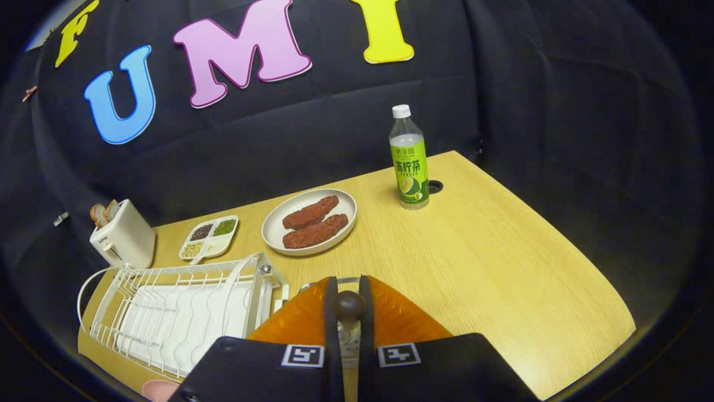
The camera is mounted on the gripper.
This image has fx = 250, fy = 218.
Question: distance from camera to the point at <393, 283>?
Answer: 0.315 m.

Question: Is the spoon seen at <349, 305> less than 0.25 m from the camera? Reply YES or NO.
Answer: YES.

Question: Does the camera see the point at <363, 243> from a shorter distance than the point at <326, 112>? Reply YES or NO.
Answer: YES.

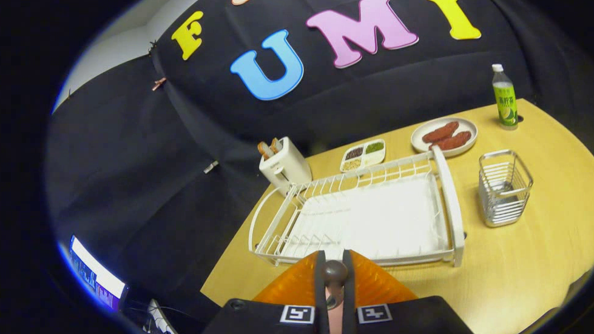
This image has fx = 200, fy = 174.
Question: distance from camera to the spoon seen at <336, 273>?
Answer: 0.097 m.

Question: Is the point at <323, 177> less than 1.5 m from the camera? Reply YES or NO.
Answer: YES.

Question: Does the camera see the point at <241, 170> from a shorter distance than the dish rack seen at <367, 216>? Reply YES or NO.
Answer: NO.

